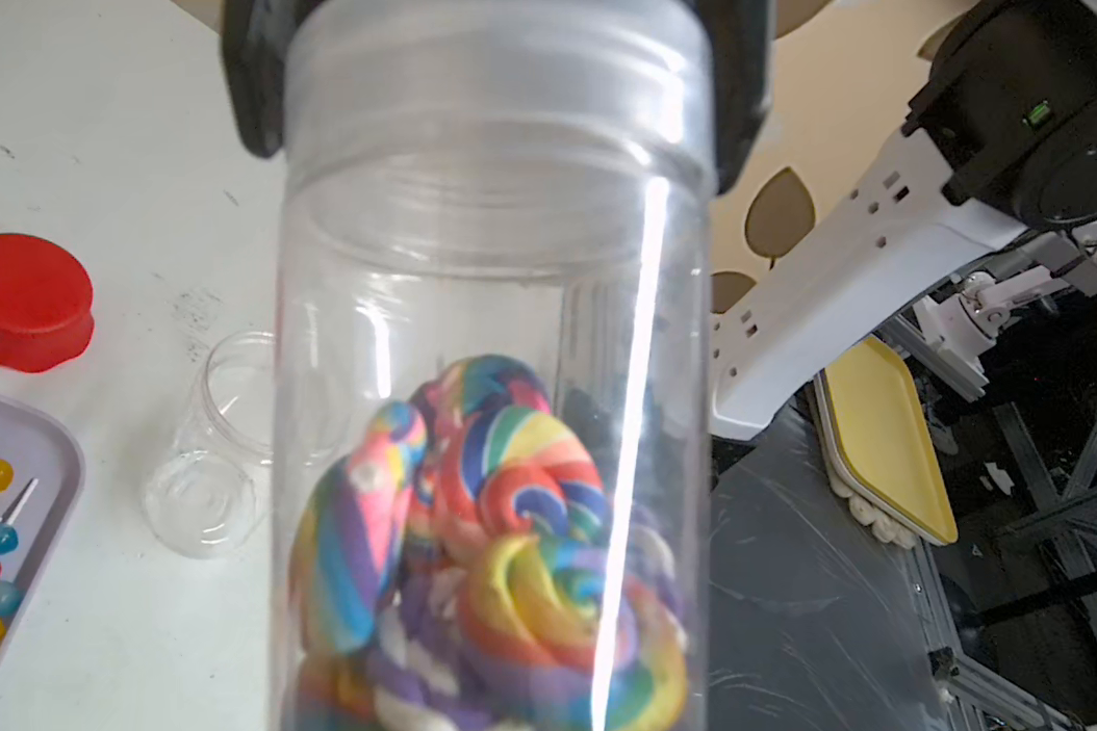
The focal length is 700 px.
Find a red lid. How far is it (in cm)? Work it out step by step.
Position in the image: (17, 316)
Edge pixels: (7, 365), (32, 236)
Span in the image = sqrt((32 - 7)^2 + (365 - 236)^2) = 131 px
Physical span: about 7.0 cm
Distance from the camera = focal length * physical span / span in the image = 700 * 7.0 / 131 = 37.4 cm
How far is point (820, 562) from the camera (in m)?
0.73
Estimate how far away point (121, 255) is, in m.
0.46
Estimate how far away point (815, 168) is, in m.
0.70
